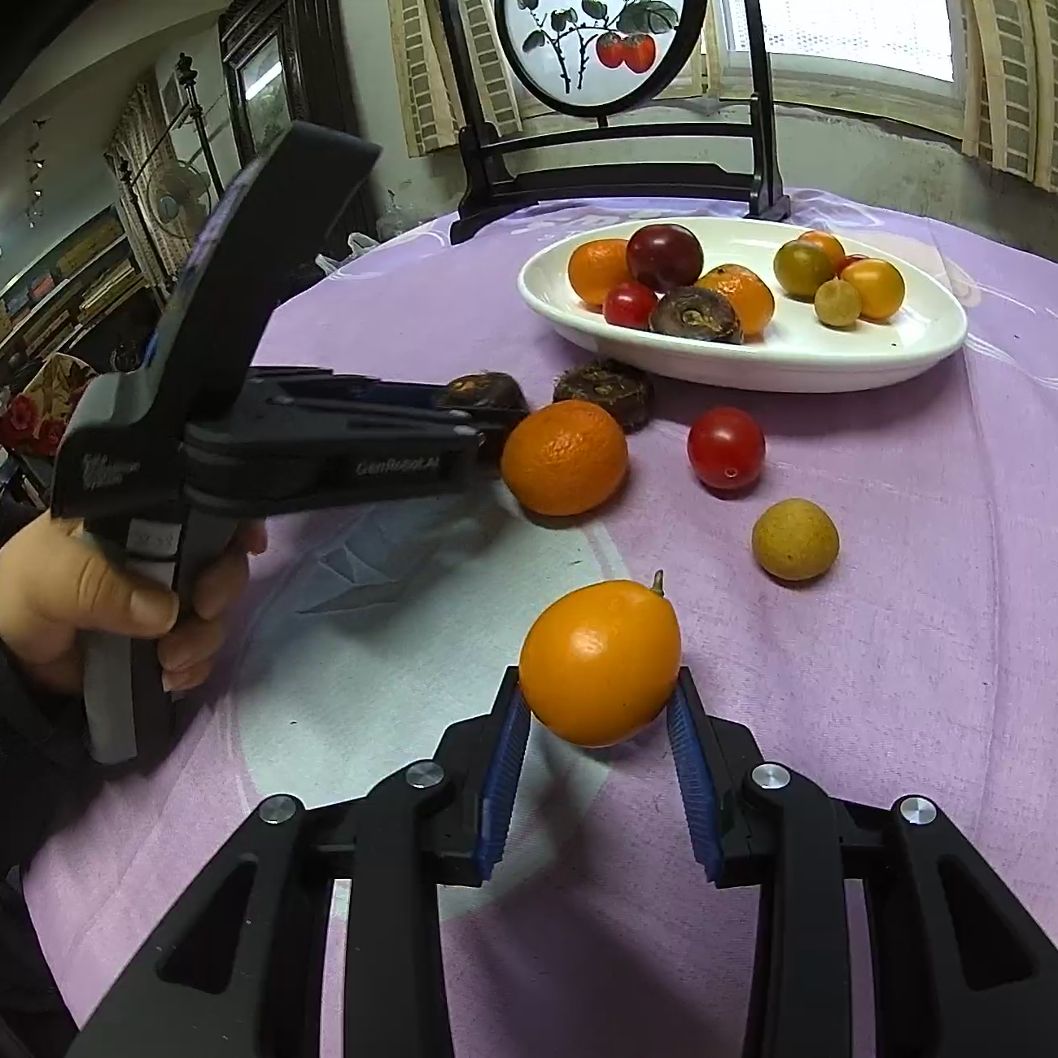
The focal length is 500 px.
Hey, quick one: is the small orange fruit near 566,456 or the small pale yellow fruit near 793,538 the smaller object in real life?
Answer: the small pale yellow fruit
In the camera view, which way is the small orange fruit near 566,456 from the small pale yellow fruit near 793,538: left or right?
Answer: left
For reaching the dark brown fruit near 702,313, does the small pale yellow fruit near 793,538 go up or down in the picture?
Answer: up
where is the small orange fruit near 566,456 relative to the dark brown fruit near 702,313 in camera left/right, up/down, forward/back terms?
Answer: 2 in left / 3 in down / 1 in back
